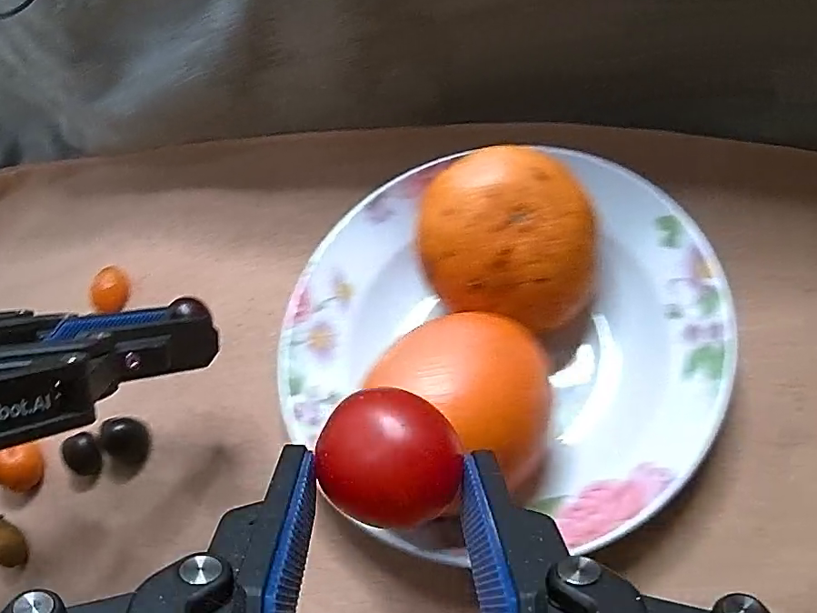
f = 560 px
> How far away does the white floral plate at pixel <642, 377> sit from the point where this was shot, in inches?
Approximately 7.8 in.
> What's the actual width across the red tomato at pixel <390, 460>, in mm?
Around 32 mm across.
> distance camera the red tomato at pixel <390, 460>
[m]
Around 0.113 m.
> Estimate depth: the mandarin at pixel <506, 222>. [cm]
The camera is 19.0 cm from the mandarin at pixel <506, 222>.
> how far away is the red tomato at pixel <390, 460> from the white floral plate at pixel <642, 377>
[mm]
Best guess: 129 mm.
